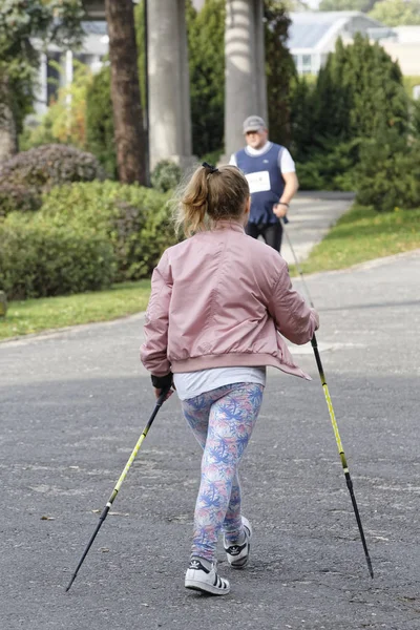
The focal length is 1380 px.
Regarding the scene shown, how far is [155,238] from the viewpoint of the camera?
20.0 metres

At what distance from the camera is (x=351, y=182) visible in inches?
1569

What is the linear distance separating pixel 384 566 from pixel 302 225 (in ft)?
73.2

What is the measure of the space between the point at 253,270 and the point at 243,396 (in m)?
0.46

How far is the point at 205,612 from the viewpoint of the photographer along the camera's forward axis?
185 inches

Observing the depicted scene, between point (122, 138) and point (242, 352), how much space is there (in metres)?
19.1

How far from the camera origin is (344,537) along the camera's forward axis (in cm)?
568

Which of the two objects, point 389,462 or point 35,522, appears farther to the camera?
point 389,462

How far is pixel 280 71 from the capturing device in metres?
39.6

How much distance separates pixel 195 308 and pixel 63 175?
18831mm

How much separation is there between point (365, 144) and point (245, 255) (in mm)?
26924

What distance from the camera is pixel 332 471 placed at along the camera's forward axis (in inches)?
273

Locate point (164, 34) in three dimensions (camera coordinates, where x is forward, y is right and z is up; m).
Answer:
(29.77, -0.99, 6.08)

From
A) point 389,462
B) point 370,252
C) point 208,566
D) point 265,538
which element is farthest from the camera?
point 370,252

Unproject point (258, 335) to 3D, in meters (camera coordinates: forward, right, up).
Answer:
(4.96, 0.18, -0.07)

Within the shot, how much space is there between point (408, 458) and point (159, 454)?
1.34 m

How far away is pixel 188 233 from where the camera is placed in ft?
16.7

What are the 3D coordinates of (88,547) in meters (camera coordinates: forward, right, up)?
(4.88, -0.43, -0.82)

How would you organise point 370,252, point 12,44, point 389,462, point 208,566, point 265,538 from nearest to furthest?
point 208,566 → point 265,538 → point 389,462 → point 370,252 → point 12,44

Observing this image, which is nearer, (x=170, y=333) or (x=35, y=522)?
(x=170, y=333)

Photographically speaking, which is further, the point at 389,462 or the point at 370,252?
the point at 370,252

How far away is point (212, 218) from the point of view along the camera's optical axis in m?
5.04

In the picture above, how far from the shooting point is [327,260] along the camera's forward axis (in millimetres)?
19906
